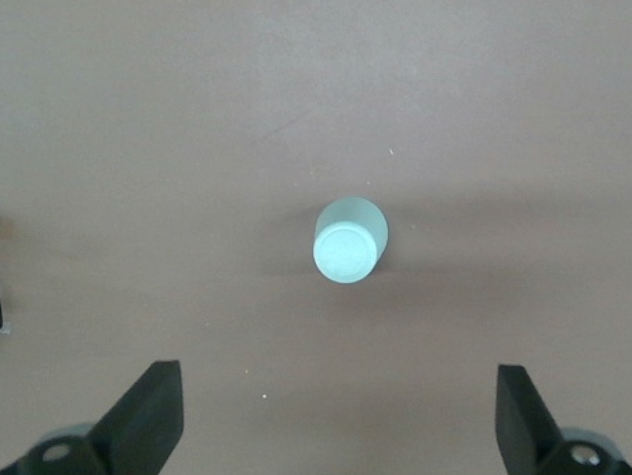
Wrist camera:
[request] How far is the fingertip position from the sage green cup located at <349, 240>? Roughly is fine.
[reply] 31 cm.
